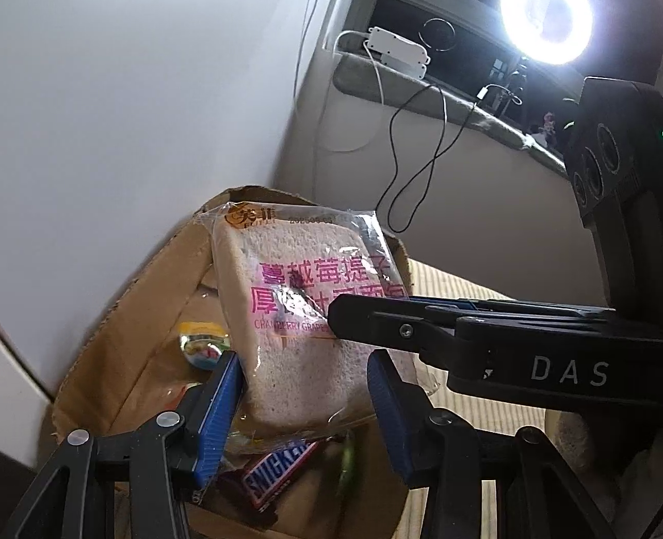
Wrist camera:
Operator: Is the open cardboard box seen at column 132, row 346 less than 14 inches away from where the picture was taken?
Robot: Yes.
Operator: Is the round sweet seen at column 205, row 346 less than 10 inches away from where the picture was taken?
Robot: Yes.
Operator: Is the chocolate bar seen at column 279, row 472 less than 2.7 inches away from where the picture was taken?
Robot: No.
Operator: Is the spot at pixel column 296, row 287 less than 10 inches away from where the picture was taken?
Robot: Yes.
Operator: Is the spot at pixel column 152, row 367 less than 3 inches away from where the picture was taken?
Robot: No.
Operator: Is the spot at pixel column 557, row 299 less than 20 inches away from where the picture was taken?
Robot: No.
